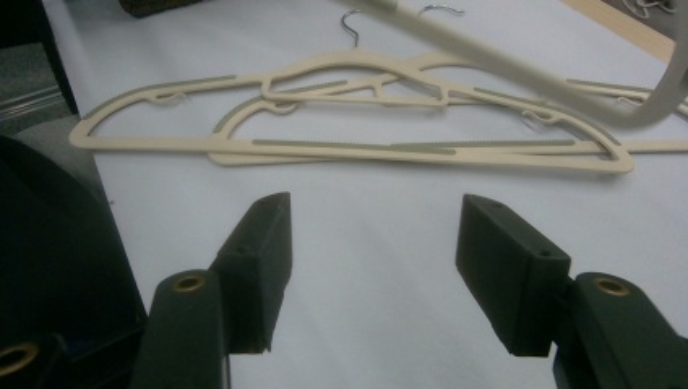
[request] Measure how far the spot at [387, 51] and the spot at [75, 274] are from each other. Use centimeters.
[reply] 30.4
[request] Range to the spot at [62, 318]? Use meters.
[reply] 0.202
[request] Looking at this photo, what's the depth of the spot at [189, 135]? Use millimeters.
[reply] 269
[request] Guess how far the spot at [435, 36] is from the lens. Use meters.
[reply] 0.353
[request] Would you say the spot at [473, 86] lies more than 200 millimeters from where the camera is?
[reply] yes
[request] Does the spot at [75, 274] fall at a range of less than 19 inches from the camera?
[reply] yes
